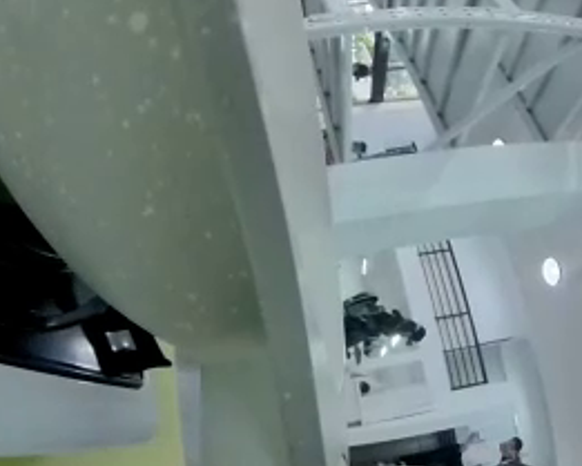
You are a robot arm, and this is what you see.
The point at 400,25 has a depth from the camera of 0.71 meters.
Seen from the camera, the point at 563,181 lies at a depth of 0.94 meters.
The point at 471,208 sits 0.98 meters from the camera.
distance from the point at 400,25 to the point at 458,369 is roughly 6.02 meters
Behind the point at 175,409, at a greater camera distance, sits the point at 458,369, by 4.92 meters.
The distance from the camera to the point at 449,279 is 5.84 meters.
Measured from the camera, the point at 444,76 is 1.17 meters away.
